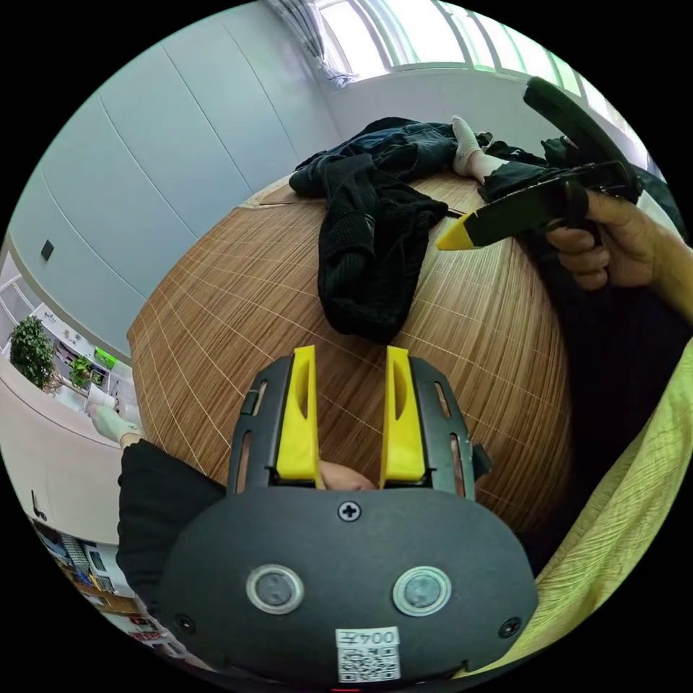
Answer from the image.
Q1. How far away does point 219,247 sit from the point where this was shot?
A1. Approximately 86 centimeters

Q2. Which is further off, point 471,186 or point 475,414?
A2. Point 471,186

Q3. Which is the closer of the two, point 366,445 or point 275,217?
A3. Point 366,445

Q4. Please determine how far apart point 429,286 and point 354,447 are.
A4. Approximately 36 centimeters

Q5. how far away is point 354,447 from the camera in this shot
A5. Approximately 32 centimeters

